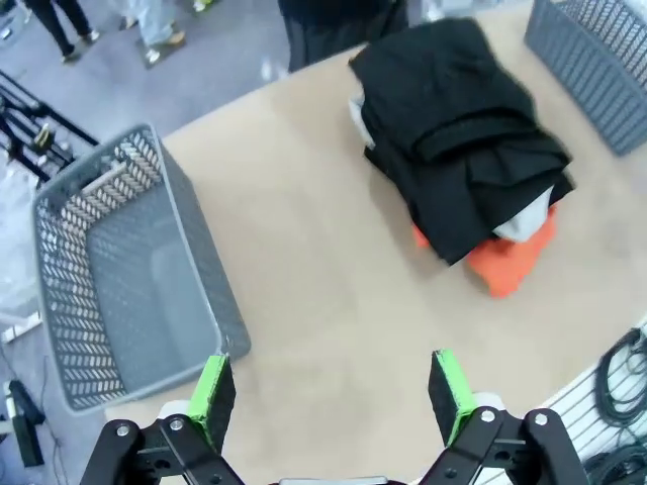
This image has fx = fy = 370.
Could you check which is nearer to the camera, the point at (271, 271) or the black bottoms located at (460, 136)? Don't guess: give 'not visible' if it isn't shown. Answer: That's the black bottoms located at (460, 136).
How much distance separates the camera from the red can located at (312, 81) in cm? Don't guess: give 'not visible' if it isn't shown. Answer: not visible
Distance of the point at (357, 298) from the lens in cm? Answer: 43.7 centimeters from the camera.
